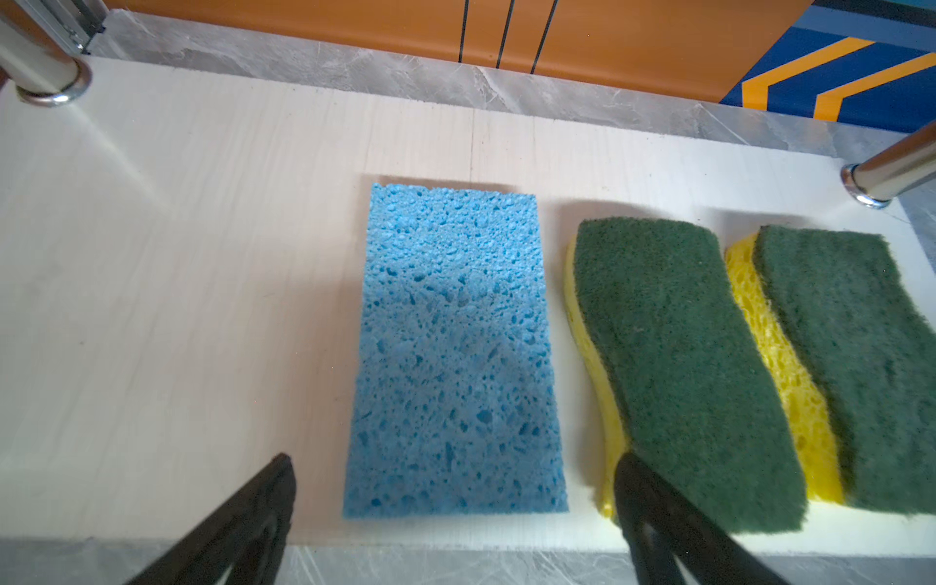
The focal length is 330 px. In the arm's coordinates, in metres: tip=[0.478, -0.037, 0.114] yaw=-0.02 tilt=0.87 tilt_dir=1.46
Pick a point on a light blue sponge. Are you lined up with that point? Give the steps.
Light blue sponge: at (451, 349)
Where the gripper would land, going straight down: (447, 469)
Gap right in the image ~ 0.002 m
Gap up in the image ~ 0.039 m
Image right, in the arm's axes = (cos(yaw), sin(yaw)) = (cos(-0.02), sin(-0.02)) = (1.000, -0.020)
Image up, in the arm's axes = (-sin(yaw), cos(yaw)) = (0.020, 1.000)
Move = gap right * image right + gap up * image up = 0.002 * (1.000, -0.020) + 0.039 * (0.020, 1.000) = (0.003, 0.039) m
New position = tip + move = (0.478, -0.037) + (0.003, 0.039) = (0.481, 0.002) m
Distance to move = sqrt(0.003**2 + 0.039**2) = 0.039 m
Lined up (within 0.02 m)? 0.039 >= 0.02, so no
